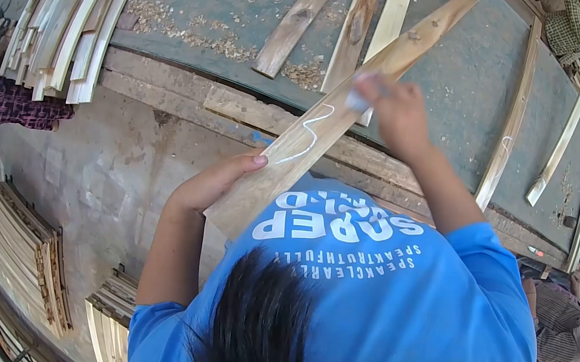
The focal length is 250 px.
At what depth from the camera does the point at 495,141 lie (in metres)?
0.57

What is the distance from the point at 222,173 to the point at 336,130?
0.16 metres

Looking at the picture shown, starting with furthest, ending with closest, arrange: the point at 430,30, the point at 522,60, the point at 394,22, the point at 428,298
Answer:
1. the point at 522,60
2. the point at 394,22
3. the point at 430,30
4. the point at 428,298

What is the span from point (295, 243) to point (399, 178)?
41.4cm

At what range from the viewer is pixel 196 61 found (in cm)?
49.3

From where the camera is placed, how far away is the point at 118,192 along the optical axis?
1226mm

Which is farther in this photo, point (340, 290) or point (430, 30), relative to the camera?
point (430, 30)

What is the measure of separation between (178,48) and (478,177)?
33.62 inches

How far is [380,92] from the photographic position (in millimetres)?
320

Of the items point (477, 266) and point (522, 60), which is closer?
point (477, 266)

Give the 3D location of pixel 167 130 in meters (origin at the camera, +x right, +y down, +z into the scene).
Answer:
(-0.650, -0.256, 1.208)

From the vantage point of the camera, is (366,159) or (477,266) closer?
(477,266)

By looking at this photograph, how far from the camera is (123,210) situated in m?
1.26

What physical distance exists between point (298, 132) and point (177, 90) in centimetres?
36.0

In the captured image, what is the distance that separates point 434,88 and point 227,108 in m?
0.50

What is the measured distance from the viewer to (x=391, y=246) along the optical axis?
229 millimetres

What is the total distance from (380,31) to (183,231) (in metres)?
0.57

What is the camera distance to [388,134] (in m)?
0.32

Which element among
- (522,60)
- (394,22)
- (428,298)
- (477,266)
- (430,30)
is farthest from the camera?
(522,60)

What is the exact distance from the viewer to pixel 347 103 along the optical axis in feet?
1.14

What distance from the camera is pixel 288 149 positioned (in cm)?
32.7

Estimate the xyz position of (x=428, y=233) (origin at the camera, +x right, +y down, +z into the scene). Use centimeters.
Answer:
(15.4, 6.1, 25.1)

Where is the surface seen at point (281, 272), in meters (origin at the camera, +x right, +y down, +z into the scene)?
(-0.008, 0.071, 0.190)
